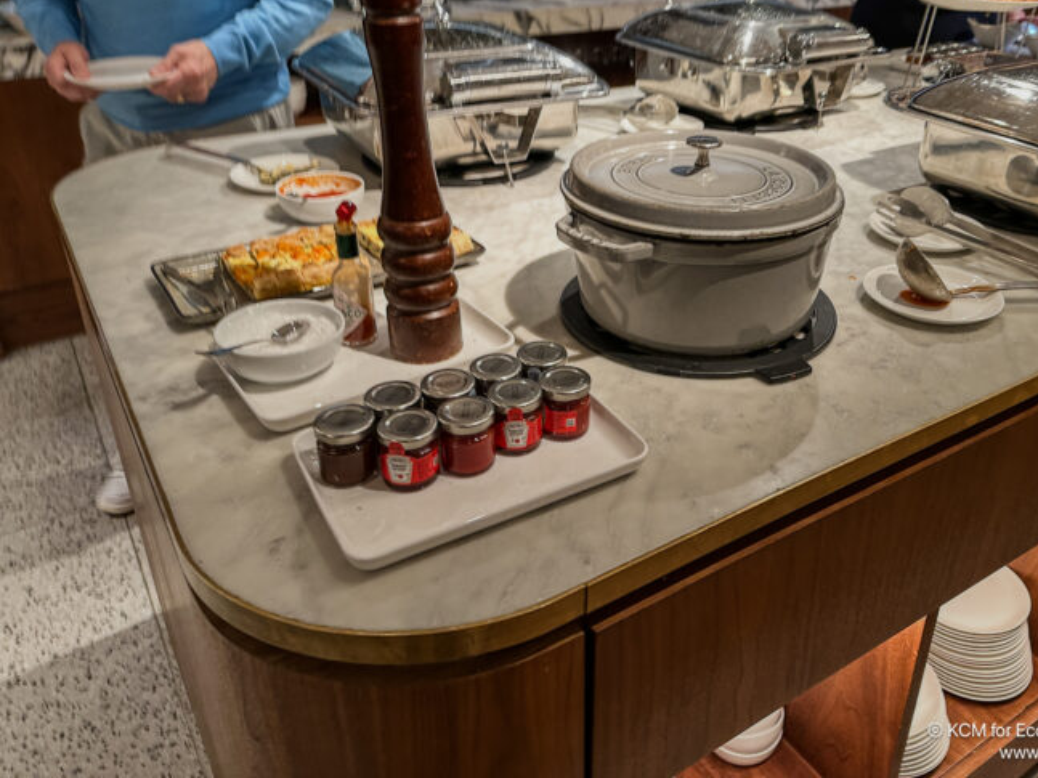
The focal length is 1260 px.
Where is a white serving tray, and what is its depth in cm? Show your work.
Position in the image: (467, 498)
Endpoints: (329, 526), (644, 449)
Span in pixels = sqrt((644 - 329)^2 + (526 - 449)^2) = 324 px
Actual span: about 23.8 cm
Depth = focal length * actual span / span in pixels = 1260 * 23.8 / 324 = 92.6 cm
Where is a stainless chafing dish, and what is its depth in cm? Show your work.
Position in the image: (461, 93)
Endpoints: (291, 64), (602, 93)
Span in pixels = sqrt((602 - 291)^2 + (93 - 64)^2) = 312 px
Actual span: about 37.0 cm
Depth = focal length * actual span / span in pixels = 1260 * 37.0 / 312 = 149.4 cm
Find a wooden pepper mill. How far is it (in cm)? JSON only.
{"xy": [405, 137], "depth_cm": 102.8}
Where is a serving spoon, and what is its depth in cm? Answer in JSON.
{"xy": [947, 294], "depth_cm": 121.3}
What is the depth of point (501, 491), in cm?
93.8
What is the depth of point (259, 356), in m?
1.024
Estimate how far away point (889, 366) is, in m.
1.135
